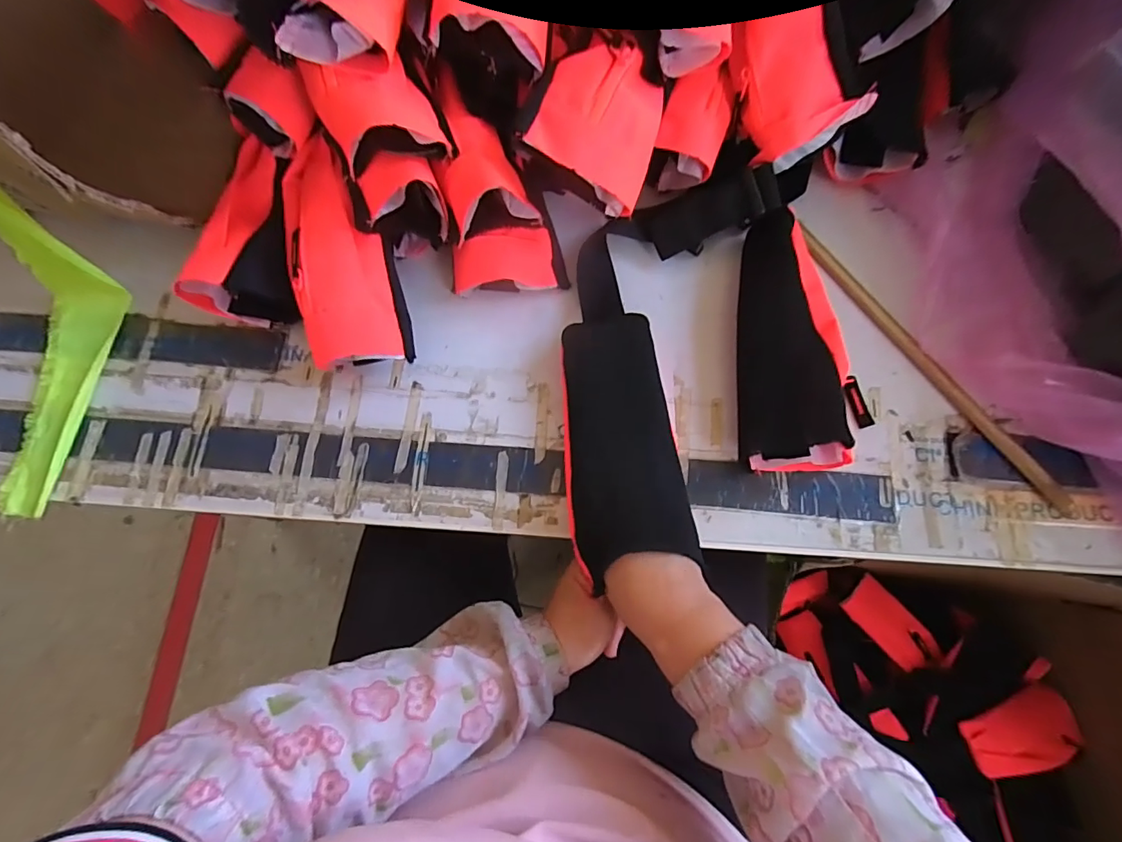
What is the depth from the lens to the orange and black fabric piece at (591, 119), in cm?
39.4
